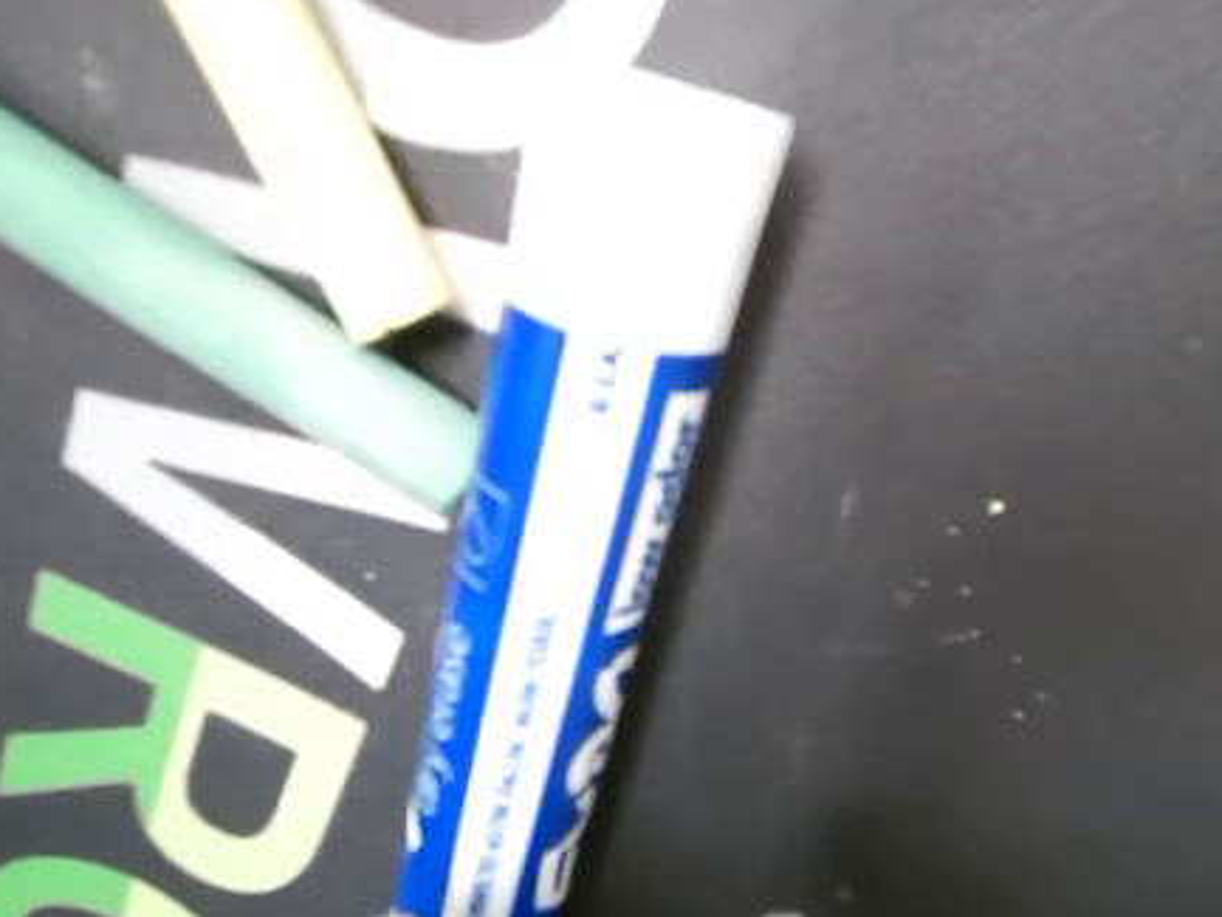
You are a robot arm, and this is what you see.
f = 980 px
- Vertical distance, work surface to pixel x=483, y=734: 18 millimeters.
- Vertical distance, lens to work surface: 86 millimeters.
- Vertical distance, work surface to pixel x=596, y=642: 16 millimeters.
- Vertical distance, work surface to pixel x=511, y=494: 18 millimeters.
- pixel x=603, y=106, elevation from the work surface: 18 millimeters.
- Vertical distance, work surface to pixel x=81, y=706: 0 millimeters.
